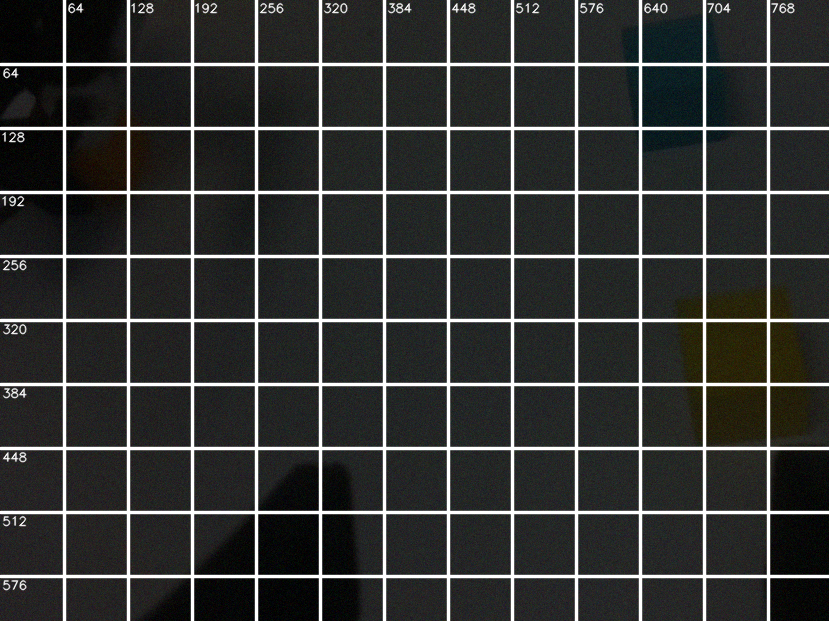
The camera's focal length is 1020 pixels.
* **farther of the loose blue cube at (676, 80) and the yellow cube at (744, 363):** loose blue cube
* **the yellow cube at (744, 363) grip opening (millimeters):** 41
